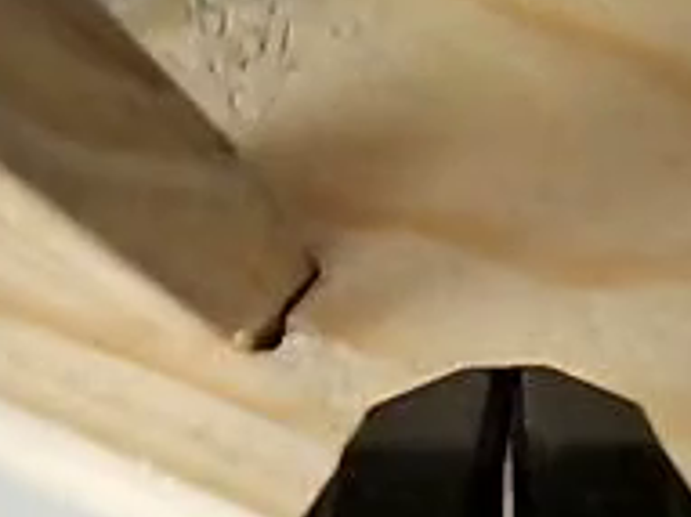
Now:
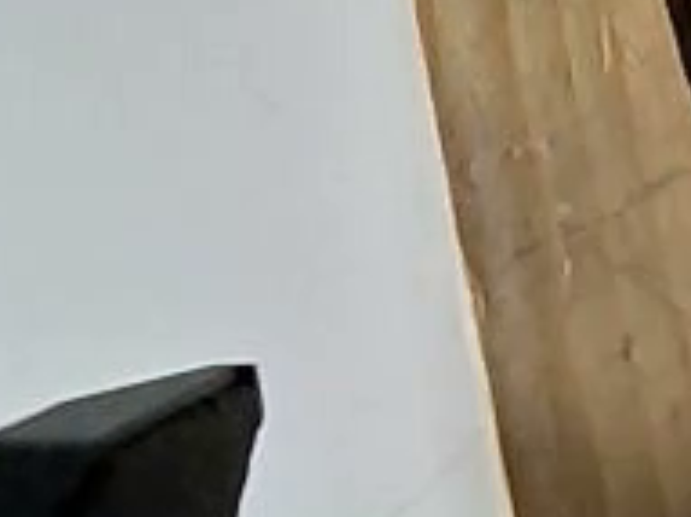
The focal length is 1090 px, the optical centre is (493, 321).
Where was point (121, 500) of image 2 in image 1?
on the gripper
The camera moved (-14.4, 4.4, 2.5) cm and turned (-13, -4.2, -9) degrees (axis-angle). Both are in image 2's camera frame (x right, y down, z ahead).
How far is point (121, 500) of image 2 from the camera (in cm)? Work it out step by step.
Same point in image 1: it moves with the camera, so can't triangulate
Depth by eye ≈ 7.2 cm
